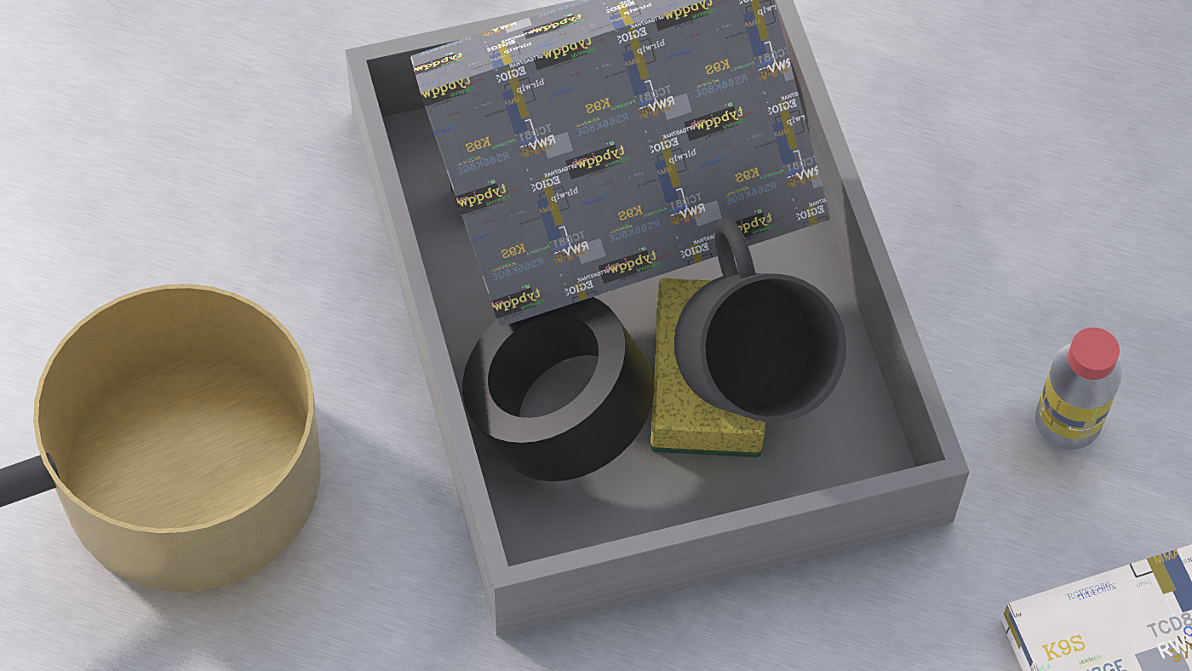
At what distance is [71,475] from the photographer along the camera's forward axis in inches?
68.28

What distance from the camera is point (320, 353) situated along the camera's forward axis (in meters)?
1.783

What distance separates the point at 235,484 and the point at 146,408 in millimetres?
81

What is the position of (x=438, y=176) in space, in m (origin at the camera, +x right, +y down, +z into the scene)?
(-0.106, -0.108, 1.846)

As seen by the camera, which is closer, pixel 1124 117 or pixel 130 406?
pixel 130 406

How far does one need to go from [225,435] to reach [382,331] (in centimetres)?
12.6

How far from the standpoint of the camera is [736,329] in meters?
1.717

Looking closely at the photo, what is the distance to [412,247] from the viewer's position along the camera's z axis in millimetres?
1736

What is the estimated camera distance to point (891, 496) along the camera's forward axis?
65.69 inches

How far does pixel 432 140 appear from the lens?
185.9cm

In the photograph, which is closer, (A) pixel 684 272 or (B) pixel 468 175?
(B) pixel 468 175

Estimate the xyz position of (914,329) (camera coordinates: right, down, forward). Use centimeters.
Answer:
(20.0, -0.4, 171.4)

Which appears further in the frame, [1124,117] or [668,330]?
[1124,117]

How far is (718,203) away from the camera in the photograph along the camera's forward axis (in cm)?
169.8

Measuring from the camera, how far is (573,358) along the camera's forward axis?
1.782 meters

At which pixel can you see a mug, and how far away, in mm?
(759, 338), 1719 mm

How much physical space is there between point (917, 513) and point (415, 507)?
0.317m

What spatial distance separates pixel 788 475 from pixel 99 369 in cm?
44.5
